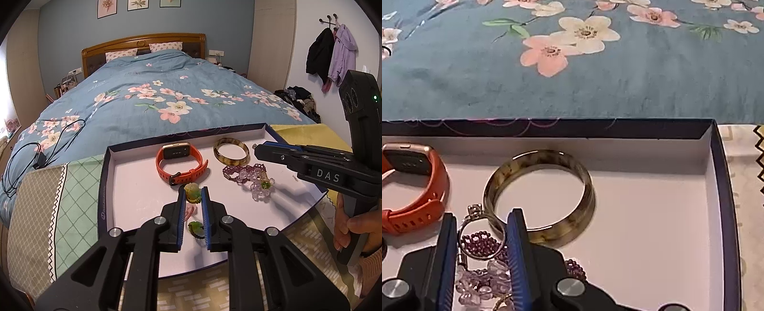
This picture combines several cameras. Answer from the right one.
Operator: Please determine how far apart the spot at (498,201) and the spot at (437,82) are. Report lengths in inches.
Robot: 11.5
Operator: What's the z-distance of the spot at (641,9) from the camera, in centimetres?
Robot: 52.8
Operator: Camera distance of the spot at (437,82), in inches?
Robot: 16.8
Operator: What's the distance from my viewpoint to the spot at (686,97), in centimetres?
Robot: 35.9
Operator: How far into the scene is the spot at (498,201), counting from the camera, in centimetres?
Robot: 19.9
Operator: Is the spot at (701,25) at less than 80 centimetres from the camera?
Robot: Yes
